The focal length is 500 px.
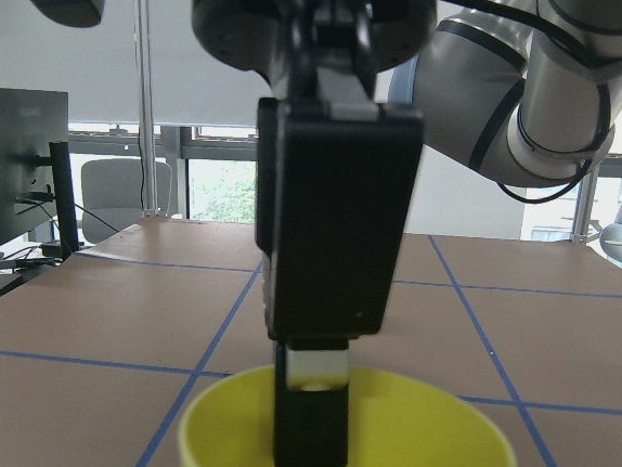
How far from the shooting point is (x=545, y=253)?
49.43 inches

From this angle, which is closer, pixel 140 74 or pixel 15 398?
pixel 15 398

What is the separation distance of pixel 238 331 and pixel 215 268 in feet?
0.945

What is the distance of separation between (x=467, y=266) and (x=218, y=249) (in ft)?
1.835

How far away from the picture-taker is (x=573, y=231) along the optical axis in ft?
4.497

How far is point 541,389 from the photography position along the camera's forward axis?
25.54 inches

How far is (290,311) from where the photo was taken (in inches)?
4.63

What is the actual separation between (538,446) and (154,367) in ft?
1.505

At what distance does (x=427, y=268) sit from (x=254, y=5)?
100.5 centimetres

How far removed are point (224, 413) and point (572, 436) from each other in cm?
54.8

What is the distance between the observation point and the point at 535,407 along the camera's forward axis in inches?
23.94

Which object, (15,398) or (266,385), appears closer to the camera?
(266,385)

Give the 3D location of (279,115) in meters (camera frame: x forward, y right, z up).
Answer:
(0.100, -0.006, 0.024)

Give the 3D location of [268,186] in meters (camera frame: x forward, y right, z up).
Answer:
(0.128, -0.011, 0.012)

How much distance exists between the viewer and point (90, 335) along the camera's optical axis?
719 mm

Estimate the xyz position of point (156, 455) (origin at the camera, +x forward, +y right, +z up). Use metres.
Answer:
(0.491, -0.152, -0.218)

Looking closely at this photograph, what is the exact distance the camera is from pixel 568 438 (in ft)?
1.823

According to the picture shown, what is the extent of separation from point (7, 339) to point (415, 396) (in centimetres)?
71.5

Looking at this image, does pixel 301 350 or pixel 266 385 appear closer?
pixel 301 350

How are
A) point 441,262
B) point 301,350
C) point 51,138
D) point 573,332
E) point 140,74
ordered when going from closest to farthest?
point 301,350 → point 573,332 → point 441,262 → point 51,138 → point 140,74

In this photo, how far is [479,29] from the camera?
0.427m

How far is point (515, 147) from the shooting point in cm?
43.4

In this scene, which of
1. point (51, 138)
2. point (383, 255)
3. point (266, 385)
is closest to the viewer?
point (383, 255)
